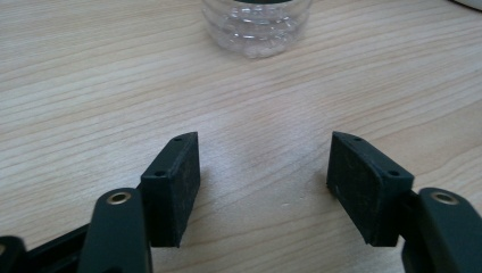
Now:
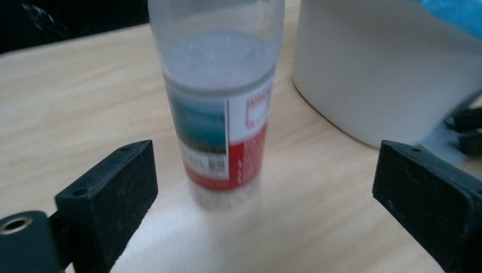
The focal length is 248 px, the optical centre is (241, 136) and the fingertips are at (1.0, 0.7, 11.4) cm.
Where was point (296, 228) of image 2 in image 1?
[353, 89]
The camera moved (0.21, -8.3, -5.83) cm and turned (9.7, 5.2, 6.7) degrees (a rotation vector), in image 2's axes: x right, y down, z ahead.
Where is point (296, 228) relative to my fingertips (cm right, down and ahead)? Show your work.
In image 1: (353, 89)
Lens distortion: small
With the camera's turn undone = (353, 89) rotated by (-9.7, -5.2, -6.7) degrees = (321, 122)
Shift in y = 122 - 228 = -106 px
Pixels from centre = 122 - 136 = -14 px
Depth = (focal length × move down - pixels from centre × move ahead) / shift = (248 × (-8.3) - (-14) × (-5.83)) / (-106) = (-2058.4 - 81.62) / (-106) = -2140.02 / (-106) = 20.2 cm
Right of the camera = (x - centre x) × depth / focal length = (296 - 241) × 20.2 / 248 = 4.5 cm
Down from the camera = (y - centre y) × depth / focal length = (228 - 136) × 20.2 / 248 = 7.5 cm
Offset = (right, down, depth) - fingertips = (4.5, 7.5, 20.2) - (1.0, 0.7, 11.4) = (3.5, 6.8, 8.8) cm
Between the fingers? no
